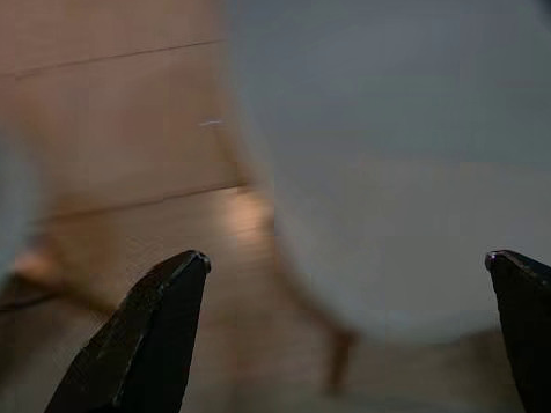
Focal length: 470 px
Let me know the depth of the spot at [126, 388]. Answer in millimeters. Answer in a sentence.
From where the picture was taken, the spot at [126, 388] is about 70 millimeters away.
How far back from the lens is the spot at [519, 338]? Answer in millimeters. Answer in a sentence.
Measured from the camera, the spot at [519, 338] is 92 millimeters away.
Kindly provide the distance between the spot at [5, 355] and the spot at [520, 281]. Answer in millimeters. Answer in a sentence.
Taking depth into account, the spot at [5, 355] and the spot at [520, 281] are 988 millimeters apart.
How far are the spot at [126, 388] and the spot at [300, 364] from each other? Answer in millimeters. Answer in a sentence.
The direct distance between the spot at [126, 388] and the spot at [300, 364] works out to 797 millimeters.
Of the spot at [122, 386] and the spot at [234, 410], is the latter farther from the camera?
yep
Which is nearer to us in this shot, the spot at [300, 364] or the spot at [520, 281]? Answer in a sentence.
Comparing the spot at [300, 364] with the spot at [520, 281], the nearer to the camera is the spot at [520, 281].
